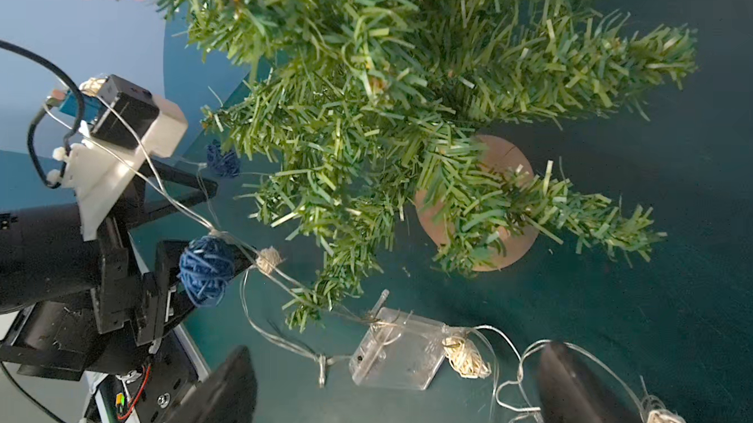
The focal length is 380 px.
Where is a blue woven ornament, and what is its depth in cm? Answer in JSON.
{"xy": [204, 257], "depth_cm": 27.1}
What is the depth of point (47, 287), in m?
0.254
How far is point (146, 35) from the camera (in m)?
0.660
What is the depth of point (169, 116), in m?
0.258
